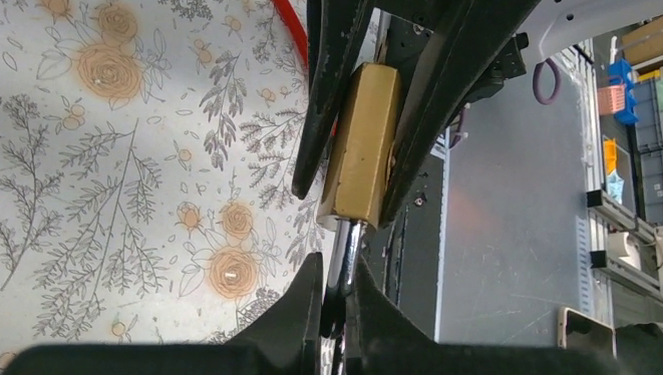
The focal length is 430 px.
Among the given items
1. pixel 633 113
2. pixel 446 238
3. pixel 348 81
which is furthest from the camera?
pixel 633 113

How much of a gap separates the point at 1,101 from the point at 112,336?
0.163 meters

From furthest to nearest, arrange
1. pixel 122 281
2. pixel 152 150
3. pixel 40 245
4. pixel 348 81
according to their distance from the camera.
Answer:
pixel 152 150
pixel 122 281
pixel 40 245
pixel 348 81

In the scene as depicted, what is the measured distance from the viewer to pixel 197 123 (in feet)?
1.137

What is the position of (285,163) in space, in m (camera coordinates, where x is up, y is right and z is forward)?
(0.021, -0.041, 0.389)

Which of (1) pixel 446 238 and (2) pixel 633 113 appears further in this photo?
(2) pixel 633 113

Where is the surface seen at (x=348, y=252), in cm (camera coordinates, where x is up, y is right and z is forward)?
(-1.7, 0.4, 11.1)

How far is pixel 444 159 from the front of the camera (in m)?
0.525

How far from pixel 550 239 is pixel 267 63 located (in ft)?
1.639

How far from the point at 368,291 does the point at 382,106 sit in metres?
0.047

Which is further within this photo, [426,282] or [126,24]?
[426,282]

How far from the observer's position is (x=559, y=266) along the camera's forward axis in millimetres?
644

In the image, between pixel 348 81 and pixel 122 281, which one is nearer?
pixel 348 81

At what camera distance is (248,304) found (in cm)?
33.8

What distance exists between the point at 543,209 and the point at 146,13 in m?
0.583

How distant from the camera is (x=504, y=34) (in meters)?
0.106

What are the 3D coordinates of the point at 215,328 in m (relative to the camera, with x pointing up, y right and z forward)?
(-0.105, -0.086, 0.319)

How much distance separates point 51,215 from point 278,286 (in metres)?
0.169

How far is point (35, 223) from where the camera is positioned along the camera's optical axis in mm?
268

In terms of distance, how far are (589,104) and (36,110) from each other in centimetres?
91.0

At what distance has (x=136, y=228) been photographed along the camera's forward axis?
0.992ft

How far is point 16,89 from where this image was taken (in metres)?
0.278

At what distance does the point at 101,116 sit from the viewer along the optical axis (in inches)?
12.00
